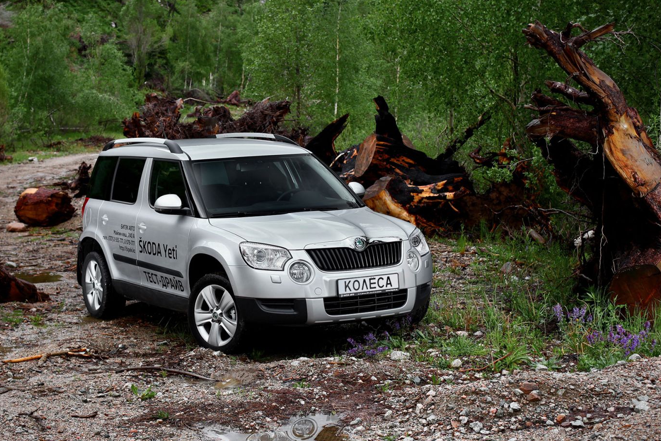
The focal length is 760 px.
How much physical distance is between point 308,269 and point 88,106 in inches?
1371

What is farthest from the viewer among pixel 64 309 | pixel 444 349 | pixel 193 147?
pixel 64 309

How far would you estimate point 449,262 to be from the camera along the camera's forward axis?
10.8 m

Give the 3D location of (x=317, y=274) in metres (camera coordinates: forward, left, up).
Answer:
(6.41, 0.11, -0.46)

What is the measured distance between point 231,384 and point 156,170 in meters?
2.86

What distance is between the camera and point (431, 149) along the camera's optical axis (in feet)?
63.4

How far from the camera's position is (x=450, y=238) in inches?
482

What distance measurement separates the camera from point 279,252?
254 inches

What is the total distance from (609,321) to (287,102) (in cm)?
982

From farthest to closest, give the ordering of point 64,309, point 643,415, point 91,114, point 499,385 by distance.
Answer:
point 91,114 > point 64,309 > point 499,385 > point 643,415

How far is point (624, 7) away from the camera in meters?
11.4

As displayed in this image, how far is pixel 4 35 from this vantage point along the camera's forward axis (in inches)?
2099

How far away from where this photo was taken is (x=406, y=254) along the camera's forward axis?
6.89 meters

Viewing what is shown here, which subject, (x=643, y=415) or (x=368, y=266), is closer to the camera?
(x=643, y=415)

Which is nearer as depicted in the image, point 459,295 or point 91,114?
point 459,295

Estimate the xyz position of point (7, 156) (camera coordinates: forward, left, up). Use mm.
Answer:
(29402, 12611, 2511)

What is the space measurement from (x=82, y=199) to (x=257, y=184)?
42.8ft

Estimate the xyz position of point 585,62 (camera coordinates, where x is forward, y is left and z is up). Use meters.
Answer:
(7.12, -2.35, 1.45)

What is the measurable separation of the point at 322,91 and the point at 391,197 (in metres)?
17.1

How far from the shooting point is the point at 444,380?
5895mm

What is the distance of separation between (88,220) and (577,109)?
5.54 metres

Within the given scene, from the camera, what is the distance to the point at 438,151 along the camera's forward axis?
713 inches
